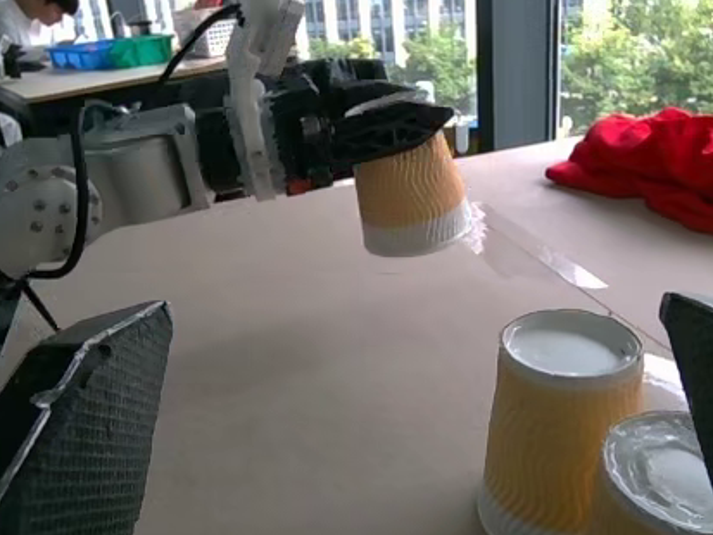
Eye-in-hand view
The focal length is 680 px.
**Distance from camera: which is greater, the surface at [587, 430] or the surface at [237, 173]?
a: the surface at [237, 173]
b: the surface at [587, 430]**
a

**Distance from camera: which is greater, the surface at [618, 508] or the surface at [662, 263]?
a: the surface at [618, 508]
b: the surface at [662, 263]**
b

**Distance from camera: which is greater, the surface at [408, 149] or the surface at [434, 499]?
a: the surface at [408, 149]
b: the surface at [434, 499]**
a

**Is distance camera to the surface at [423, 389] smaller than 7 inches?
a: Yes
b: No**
b

